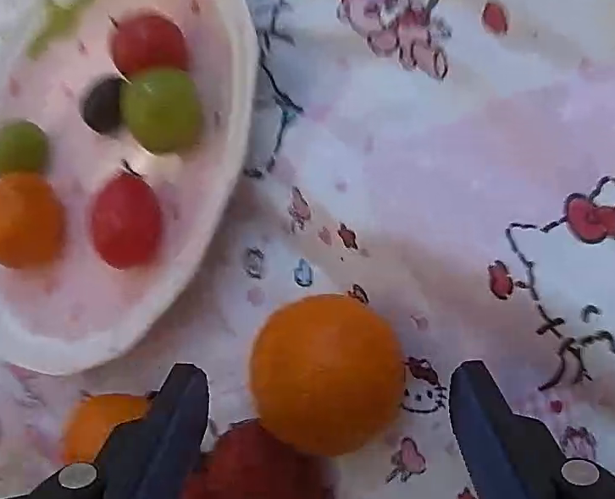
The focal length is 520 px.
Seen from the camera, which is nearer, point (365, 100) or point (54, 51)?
point (365, 100)

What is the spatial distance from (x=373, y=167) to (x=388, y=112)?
18 millimetres

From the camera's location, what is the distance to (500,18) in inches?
5.27

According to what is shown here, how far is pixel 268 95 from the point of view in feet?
0.573

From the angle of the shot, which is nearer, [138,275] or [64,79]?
[138,275]

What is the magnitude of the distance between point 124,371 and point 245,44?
13.1cm

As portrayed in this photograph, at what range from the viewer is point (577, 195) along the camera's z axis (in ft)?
0.403

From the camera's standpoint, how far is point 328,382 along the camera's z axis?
0.122 meters

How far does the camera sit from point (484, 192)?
0.431 ft

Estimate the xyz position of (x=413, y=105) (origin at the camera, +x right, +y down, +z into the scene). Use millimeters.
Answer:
(31, -42, 147)

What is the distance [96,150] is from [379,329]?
16.3 centimetres

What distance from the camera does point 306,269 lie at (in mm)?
162

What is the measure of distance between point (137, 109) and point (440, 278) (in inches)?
4.87

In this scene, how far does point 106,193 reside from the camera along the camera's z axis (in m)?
0.187

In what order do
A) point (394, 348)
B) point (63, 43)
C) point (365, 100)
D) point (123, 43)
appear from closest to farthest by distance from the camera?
1. point (394, 348)
2. point (365, 100)
3. point (123, 43)
4. point (63, 43)

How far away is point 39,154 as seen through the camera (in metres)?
0.231

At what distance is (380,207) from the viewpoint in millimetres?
141

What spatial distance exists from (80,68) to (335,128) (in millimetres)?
160

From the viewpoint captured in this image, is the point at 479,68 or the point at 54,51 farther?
the point at 54,51

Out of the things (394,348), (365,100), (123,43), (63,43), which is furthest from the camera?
(63,43)

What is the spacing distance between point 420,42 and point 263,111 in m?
0.059

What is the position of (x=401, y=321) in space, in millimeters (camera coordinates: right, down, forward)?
(26, 20, 141)

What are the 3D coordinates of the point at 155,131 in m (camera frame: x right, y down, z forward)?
(-0.056, -0.043, 0.182)
